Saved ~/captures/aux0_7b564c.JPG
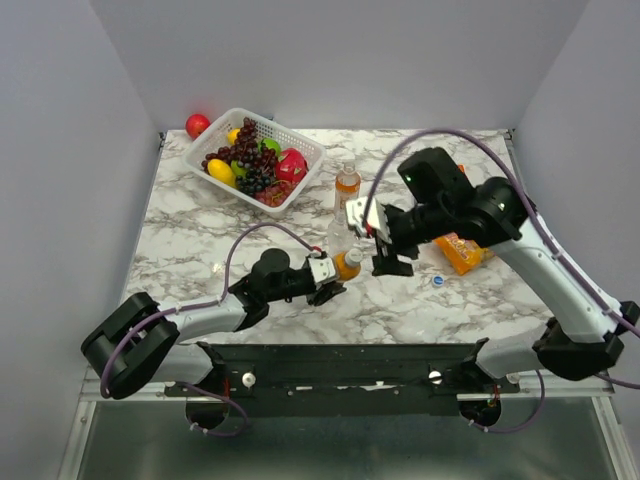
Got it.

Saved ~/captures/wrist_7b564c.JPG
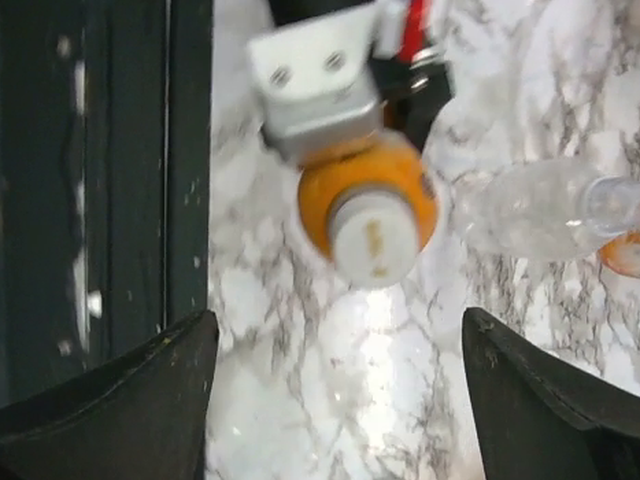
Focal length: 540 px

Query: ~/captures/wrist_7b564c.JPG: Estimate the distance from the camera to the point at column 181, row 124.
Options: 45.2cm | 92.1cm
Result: 45.2cm
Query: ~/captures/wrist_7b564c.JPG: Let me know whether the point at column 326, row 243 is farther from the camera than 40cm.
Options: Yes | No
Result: No
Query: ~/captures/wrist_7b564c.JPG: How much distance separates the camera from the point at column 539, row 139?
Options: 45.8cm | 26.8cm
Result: 45.8cm
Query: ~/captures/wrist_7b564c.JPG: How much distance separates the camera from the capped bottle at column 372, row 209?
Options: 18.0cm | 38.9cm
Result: 18.0cm
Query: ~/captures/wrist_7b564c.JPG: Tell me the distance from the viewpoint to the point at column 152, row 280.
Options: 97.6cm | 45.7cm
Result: 45.7cm
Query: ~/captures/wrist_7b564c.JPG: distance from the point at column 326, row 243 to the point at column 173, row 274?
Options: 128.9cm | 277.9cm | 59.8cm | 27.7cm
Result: 27.7cm
